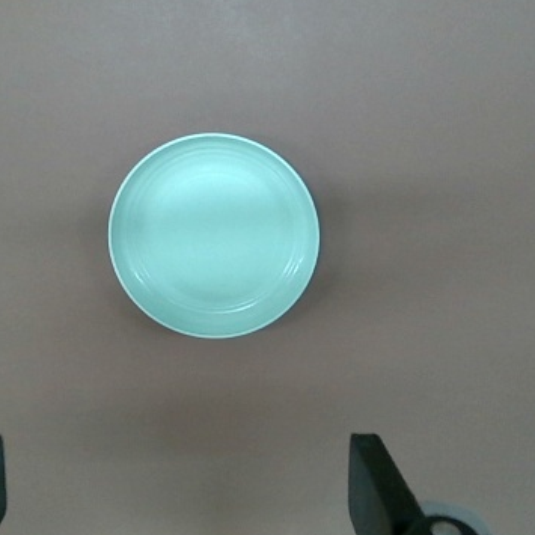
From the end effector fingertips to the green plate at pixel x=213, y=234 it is 404 mm.
